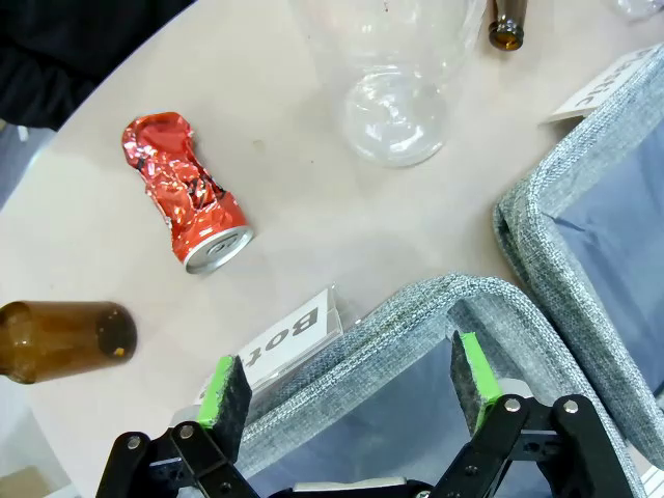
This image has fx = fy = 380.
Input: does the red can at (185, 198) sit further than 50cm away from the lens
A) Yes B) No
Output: B) No
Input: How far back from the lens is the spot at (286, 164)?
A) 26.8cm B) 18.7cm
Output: A) 26.8cm
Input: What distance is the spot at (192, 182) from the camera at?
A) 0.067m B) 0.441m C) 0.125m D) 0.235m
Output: D) 0.235m
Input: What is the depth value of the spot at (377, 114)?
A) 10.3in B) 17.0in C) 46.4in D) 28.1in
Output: A) 10.3in
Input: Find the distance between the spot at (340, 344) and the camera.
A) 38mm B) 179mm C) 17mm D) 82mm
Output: B) 179mm
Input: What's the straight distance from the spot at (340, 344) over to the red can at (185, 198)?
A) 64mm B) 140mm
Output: B) 140mm
